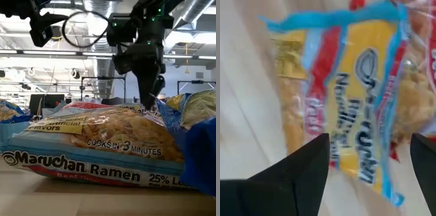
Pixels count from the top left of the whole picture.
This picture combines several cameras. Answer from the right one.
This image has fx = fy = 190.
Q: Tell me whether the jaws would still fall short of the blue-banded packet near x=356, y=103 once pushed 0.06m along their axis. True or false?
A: false
